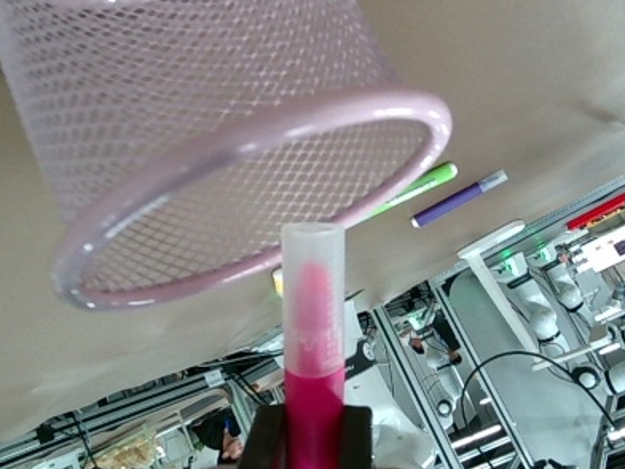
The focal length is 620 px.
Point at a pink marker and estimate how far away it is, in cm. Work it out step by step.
Location: (311, 248)
Edge pixels: (286, 403), (341, 403)
Size in the image = 341 − 286 = 55 px
True size ≈ 1.3 cm
Distance from the camera = focal length × true size / size in the image = 620 × 1.3 / 55 = 14.7 cm
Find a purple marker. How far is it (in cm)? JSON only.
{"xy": [482, 185], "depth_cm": 77.6}
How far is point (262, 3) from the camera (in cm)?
11.2
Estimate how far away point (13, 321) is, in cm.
43.6
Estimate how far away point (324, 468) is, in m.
0.146
